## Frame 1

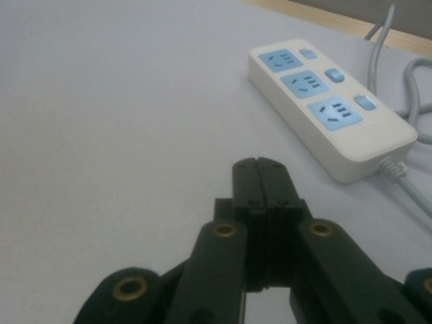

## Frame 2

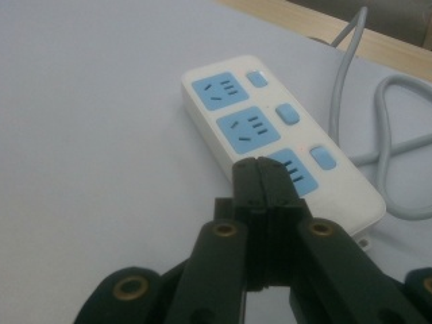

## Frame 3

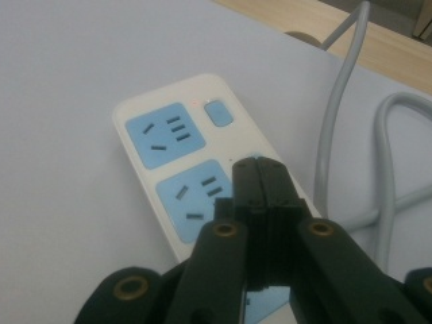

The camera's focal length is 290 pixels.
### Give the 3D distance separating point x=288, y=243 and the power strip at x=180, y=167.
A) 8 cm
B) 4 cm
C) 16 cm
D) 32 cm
A

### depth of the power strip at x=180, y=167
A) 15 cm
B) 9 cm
A

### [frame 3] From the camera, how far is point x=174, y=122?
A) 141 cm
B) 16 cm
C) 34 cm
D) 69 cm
B

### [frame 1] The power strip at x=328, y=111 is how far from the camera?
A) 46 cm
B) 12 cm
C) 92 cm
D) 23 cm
D

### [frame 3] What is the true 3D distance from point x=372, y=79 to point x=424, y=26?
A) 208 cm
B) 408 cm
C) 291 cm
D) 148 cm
D

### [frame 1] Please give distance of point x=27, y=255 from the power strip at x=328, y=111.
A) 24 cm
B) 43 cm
A

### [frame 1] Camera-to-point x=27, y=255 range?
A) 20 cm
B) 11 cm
A

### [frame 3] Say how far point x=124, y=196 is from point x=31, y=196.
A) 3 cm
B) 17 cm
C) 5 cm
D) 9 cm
C

